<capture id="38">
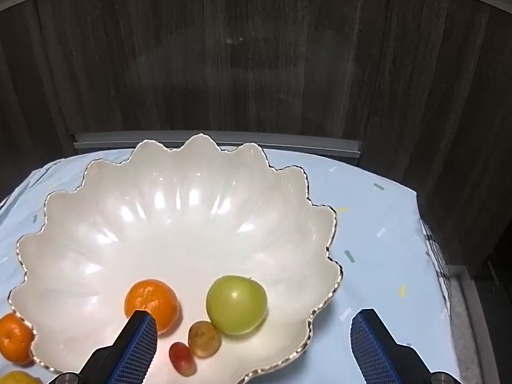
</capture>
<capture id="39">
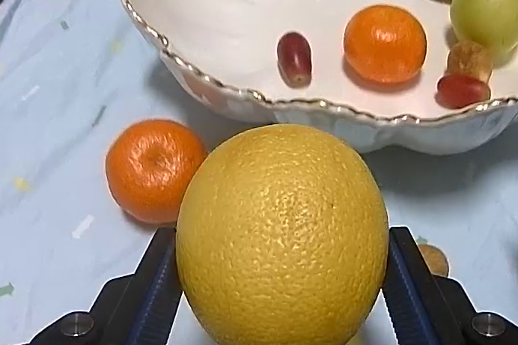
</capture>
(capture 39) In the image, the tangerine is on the right.
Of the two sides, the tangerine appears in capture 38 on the left.
